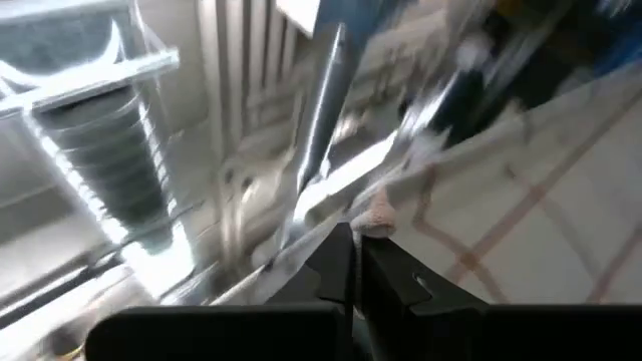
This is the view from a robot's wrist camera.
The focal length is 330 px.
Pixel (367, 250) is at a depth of 8.5 centimeters.
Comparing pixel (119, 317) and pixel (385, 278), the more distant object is pixel (385, 278).
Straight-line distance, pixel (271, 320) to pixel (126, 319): 1.6 centimeters.
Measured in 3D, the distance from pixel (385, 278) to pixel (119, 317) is 5.0 centimeters.
